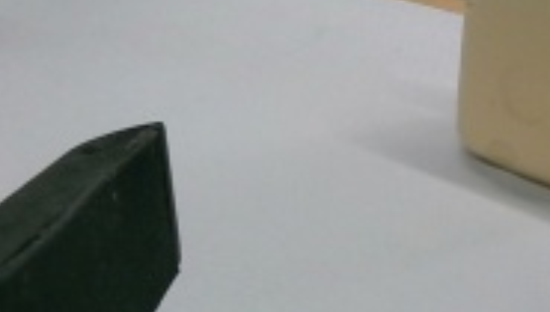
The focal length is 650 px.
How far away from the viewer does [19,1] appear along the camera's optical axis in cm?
53.8

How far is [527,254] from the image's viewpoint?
0.237m

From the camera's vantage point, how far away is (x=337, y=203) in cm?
27.8

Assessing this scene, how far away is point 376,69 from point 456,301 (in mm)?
204

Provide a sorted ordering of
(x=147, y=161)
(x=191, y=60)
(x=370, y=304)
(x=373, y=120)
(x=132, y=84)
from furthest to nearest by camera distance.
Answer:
1. (x=191, y=60)
2. (x=132, y=84)
3. (x=373, y=120)
4. (x=370, y=304)
5. (x=147, y=161)

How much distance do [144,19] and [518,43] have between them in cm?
31.7

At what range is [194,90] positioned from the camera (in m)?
0.382

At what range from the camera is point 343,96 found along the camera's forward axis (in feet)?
1.200

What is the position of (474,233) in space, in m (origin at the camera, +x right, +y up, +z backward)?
(0.079, -0.031, -0.250)

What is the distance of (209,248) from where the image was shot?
0.853 ft

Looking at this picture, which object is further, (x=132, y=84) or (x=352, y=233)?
(x=132, y=84)

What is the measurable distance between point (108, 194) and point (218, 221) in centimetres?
20.4

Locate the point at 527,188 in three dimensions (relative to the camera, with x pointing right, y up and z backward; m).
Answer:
(0.112, -0.015, -0.273)

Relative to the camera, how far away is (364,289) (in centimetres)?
23.0

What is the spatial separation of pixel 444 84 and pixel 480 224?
13.6 centimetres

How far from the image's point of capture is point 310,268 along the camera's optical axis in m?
0.244

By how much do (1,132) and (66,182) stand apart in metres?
0.302

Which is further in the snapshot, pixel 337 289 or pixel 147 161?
pixel 337 289

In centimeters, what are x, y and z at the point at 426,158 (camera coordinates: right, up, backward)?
(7.2, -0.2, -30.1)

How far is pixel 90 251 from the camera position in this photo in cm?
6.9

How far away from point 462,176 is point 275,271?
9.9 centimetres

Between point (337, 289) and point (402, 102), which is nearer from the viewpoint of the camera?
point (337, 289)

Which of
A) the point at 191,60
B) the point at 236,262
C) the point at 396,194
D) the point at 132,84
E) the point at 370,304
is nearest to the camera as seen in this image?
the point at 370,304
